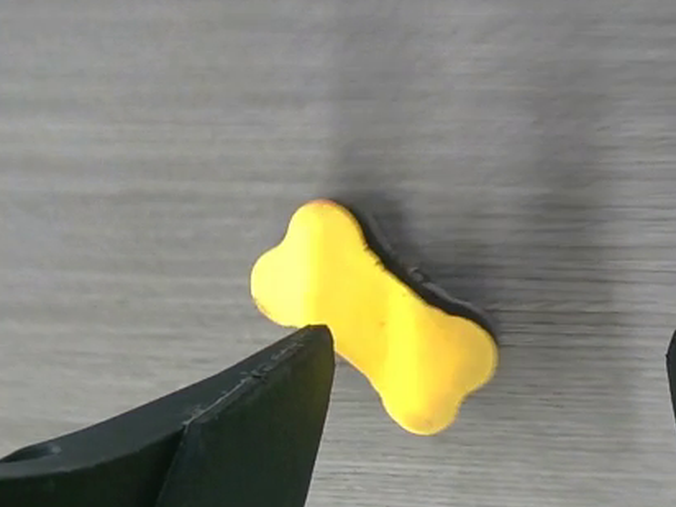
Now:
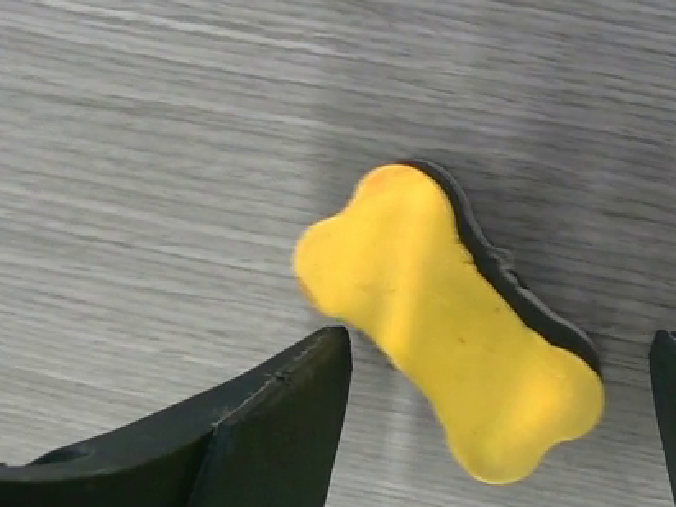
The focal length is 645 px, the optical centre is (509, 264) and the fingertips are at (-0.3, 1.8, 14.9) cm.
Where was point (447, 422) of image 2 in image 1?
[382, 390]
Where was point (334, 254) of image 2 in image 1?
[278, 274]
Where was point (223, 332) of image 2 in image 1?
[205, 359]
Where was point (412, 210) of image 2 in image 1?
[331, 232]
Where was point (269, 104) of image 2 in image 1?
[222, 178]
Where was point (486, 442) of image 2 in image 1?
[413, 400]
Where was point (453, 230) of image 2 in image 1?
[363, 241]
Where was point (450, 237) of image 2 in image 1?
[361, 247]
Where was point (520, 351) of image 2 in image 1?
[426, 324]
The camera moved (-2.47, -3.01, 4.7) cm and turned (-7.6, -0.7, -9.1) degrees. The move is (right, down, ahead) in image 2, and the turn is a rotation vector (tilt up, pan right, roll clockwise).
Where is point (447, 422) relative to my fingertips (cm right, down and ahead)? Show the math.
Same point in image 1: (382, 390)
Lens distortion: small
Without the rotation = (382, 390) rotated by (7.6, 0.7, 9.1) degrees = (381, 283)
Parallax in y = 283 − 422 = -139 px
Pixels from centre = 283 − 264 = 19 px
Depth = (focal length × move down − pixels from centre × move ahead) / parallax = (645 × (-3.01) − 19 × 4.7) / (-139) = (-1941.45 − 89.3) / (-139) = -2030.75 / (-139) = 14.6 cm
Right of the camera = (x − centre x) × depth / focal length = (447 − 509) × 14.6 / 645 = -1.4 cm
Down from the camera = (y − centre y) × depth / focal length = (422 − 264) × 14.6 / 645 = 3.6 cm
Offset = (right, down, depth) − fingertips = (-1.4, 3.6, 14.6) − (-0.3, 1.8, 14.9) = (-1.1, 1.8, -0.3) cm
Would closing now pinch that exact spot? yes
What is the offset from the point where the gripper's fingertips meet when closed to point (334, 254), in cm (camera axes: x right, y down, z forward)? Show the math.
Same point in image 1: (278, 274)
Lens distortion: small
Without the rotation = (278, 274) rotated by (7.6, 0.7, 9.1) degrees = (293, 152)
Parallax in y = 152 − 254 = -102 px
Pixels from centre = 152 − 264 = -112 px
Depth = (focal length × move down − pixels from centre × move ahead) / parallax = (645 × (-3.01) − (-112) × 4.7) / (-102) = (-1941.45 − (-526.4)) / (-102) = -1415.05 / (-102) = 13.9 cm
Right of the camera = (x − centre x) × depth / focal length = (334 − 509) × 13.9 / 645 = -3.8 cm
Down from the camera = (y − centre y) × depth / focal length = (254 − 264) × 13.9 / 645 = -0.2 cm
Offset = (right, down, depth) − fingertips = (-3.8, -0.2, 13.9) − (-0.3, 1.8, 14.9) = (-3.5, -2.0, -1.0) cm
Would closing now pinch that exact spot? no
